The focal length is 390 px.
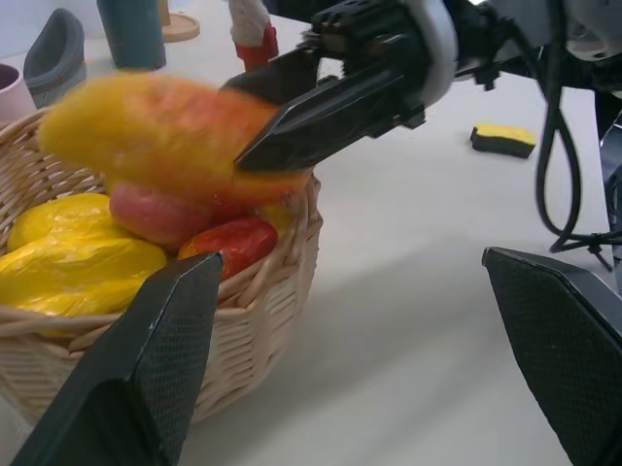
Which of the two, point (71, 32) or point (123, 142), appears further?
point (71, 32)

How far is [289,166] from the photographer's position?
0.149 meters

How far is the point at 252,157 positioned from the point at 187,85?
0.042 metres

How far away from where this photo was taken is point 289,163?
14.8 centimetres

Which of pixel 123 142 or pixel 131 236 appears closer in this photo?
pixel 123 142

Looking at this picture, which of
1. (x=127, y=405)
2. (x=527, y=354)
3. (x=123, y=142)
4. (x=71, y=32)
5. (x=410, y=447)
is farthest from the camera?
(x=71, y=32)

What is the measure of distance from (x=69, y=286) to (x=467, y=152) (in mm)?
406

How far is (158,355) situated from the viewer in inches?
2.48

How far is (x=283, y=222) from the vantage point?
7.51 inches

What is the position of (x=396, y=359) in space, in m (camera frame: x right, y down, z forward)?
(0.054, 0.080, 0.243)

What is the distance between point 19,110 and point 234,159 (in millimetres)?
259

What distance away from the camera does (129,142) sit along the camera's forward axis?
140 mm

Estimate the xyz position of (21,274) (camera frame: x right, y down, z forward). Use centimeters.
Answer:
(-13.3, 1.8, 17.5)

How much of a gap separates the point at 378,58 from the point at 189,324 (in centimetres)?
13.0

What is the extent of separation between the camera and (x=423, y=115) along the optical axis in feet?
0.542

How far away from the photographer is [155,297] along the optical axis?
0.071 m

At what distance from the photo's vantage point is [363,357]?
0.242 meters

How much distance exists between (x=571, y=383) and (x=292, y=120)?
113 mm

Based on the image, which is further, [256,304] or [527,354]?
[256,304]

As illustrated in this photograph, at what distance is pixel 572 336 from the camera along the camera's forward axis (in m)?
0.068

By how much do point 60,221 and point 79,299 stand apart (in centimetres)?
5.4

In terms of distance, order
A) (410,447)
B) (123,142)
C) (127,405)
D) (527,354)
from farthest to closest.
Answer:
(410,447) → (123,142) → (527,354) → (127,405)

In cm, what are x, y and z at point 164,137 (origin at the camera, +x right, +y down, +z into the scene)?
(-5.4, -3.6, 14.0)
